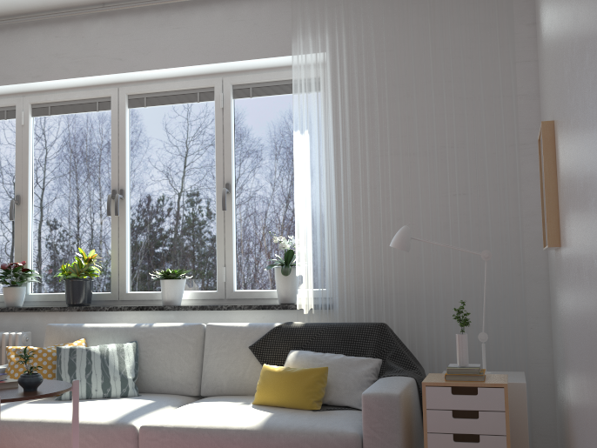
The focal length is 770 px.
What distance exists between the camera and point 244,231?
4976 mm

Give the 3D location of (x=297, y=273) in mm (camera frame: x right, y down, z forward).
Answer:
(-8, 291, 4542)

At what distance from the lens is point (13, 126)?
18.0 ft

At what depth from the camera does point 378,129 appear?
4459mm

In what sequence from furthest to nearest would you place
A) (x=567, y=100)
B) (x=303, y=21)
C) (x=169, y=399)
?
(x=303, y=21) > (x=169, y=399) > (x=567, y=100)

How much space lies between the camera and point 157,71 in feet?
16.3

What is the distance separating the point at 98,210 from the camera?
5.26 meters

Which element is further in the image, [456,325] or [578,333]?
[456,325]

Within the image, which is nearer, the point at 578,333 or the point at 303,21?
the point at 578,333

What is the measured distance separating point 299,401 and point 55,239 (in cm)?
248

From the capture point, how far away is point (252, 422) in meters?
3.50

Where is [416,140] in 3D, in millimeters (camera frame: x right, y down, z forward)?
(668, -474, 4385)

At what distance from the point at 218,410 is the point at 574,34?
95.8 inches

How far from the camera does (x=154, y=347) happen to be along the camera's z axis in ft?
14.4

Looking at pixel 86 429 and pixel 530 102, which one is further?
pixel 530 102

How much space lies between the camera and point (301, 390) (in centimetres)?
370

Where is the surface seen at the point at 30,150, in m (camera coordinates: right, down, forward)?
(-1.90, -0.52, 5.41)

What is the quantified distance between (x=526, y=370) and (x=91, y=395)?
2.33 metres

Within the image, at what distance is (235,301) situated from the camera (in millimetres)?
4936

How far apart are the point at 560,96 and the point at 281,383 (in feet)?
6.14

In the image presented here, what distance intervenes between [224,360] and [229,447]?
0.86 m

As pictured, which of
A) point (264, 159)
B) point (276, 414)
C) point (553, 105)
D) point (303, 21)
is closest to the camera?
point (553, 105)

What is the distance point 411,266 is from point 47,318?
7.89 ft
